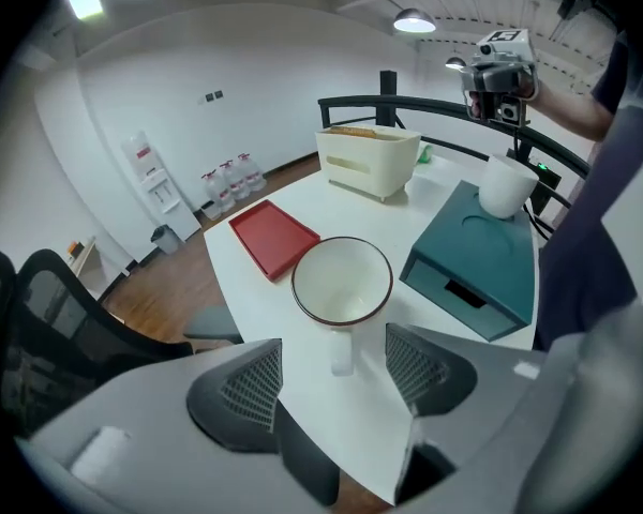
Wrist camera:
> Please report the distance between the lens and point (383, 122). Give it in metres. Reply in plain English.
Close to 1.54 meters.
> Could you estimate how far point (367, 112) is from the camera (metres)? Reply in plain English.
I'd estimate 2.38 meters.
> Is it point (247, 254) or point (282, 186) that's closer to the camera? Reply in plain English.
Should be point (247, 254).
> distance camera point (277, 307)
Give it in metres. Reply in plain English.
0.21 meters, roughly.
